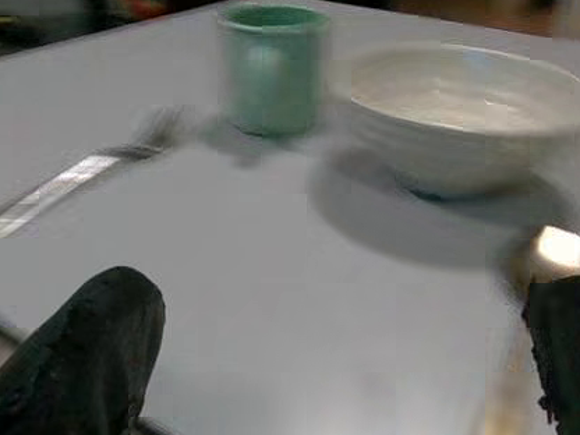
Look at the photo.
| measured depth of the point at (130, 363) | 0.09 m |
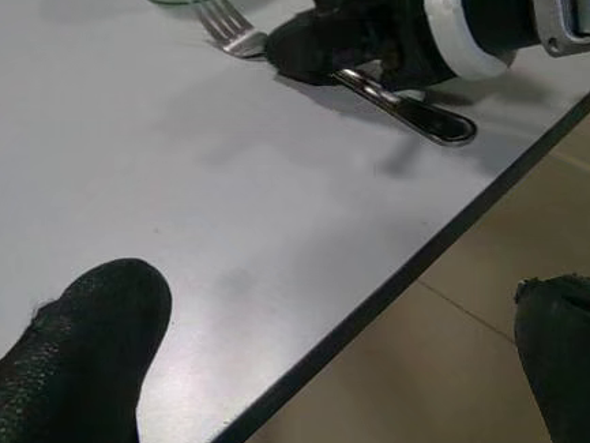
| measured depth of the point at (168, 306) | 0.10 m |
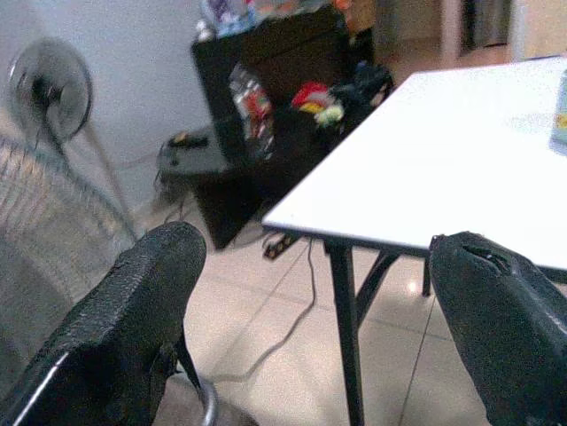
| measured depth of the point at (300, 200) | 0.45 m |
